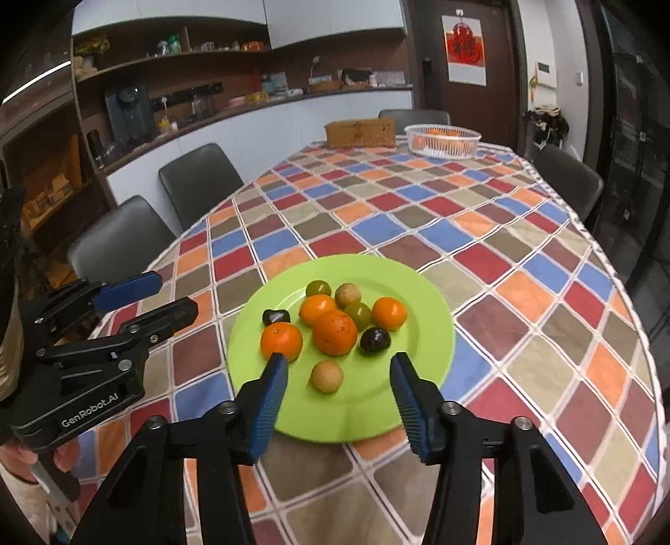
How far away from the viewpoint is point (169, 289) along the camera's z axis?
36.6 centimetres

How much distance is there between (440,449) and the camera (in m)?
0.063

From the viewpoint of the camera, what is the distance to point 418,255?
13.32 inches

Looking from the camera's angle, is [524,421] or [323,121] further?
[323,121]

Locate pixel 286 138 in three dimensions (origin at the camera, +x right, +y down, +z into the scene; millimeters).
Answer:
(-379, -1086, 1615)

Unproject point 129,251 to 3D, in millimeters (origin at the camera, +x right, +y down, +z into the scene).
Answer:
(-695, -123, 640)

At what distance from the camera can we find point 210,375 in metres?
0.240

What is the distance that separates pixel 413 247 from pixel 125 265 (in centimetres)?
85.0

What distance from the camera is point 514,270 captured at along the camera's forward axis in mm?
293

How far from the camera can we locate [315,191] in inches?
21.95

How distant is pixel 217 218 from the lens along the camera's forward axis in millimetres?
542

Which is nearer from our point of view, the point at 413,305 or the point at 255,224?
the point at 413,305

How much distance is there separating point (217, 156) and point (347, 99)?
1141mm

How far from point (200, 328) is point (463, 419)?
0.310 metres

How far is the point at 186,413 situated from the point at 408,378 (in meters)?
0.233

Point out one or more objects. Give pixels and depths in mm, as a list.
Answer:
- white basket (444,141): 647 mm
- fruit (335,331): 219 mm
- bench (482,235): 358 mm
- brown box (361,132): 811 mm
- green plate (431,331): 228 mm

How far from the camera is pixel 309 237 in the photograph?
1.336ft

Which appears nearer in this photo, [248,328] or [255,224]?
[248,328]
